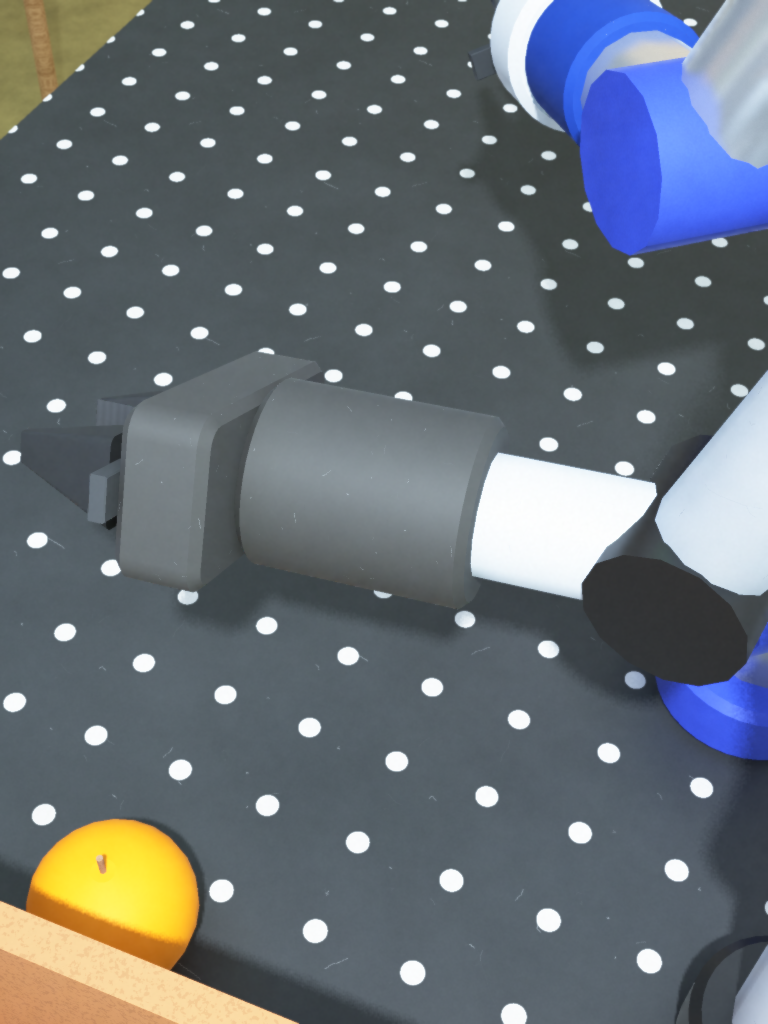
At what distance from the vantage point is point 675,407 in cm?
73.6

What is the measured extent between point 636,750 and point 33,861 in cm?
26.4

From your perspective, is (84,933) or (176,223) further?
(176,223)

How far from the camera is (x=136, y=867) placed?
488 mm

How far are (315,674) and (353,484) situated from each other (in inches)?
8.44

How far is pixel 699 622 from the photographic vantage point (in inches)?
15.69

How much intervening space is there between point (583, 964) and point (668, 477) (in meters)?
0.219

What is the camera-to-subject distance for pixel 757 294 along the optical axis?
0.801 metres

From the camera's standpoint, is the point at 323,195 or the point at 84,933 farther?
the point at 323,195

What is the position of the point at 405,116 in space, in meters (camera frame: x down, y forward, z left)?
(-0.273, 0.914, -0.015)

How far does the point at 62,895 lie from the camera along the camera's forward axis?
18.96 inches

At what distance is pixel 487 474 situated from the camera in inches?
16.70

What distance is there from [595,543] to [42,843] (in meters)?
0.284

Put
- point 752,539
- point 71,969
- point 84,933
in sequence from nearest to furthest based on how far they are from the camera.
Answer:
point 752,539 < point 71,969 < point 84,933

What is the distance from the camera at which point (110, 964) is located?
1.316 feet

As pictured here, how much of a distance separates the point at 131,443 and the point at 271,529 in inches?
2.14

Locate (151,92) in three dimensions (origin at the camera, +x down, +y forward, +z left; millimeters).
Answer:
(-292, 925, 162)

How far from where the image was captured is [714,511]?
359 millimetres

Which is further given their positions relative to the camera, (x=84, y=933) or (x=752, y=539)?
(x=84, y=933)

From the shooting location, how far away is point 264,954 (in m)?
0.527

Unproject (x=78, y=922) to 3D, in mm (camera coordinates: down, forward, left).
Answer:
(147, 477, 110)

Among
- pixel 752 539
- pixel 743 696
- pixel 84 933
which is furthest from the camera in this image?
pixel 743 696

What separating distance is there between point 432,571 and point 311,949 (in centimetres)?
19.6
